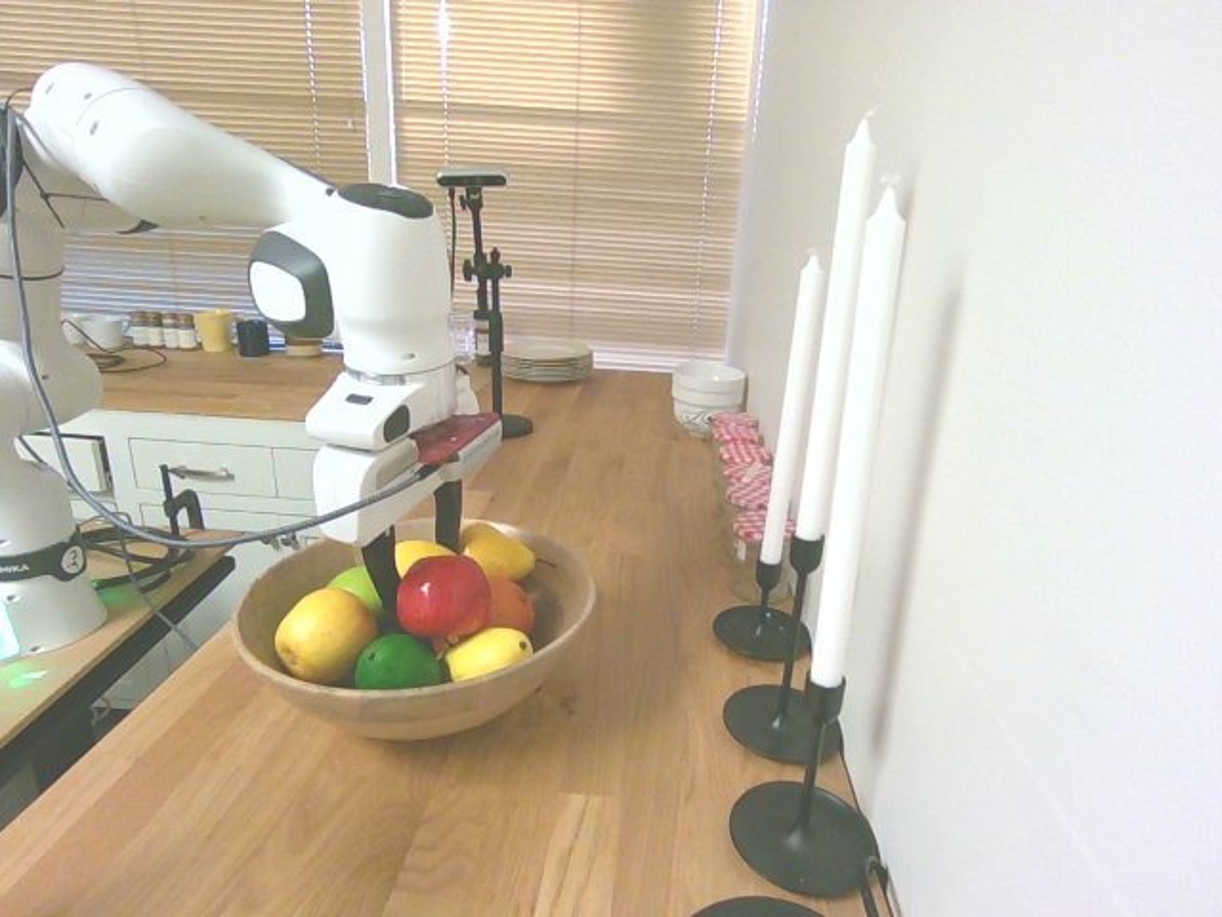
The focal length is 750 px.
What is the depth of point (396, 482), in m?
0.606
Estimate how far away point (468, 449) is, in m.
0.705
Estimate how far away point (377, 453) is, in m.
0.562
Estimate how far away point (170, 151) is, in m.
0.657
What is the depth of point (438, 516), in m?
0.717
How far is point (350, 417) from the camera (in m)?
0.552
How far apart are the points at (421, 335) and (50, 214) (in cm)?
47.8
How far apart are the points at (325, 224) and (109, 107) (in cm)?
28.1
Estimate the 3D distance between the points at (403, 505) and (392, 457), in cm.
4.6
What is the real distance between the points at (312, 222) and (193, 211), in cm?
20.8
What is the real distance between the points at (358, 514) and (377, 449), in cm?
5.1
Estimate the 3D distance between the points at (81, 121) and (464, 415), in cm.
42.0
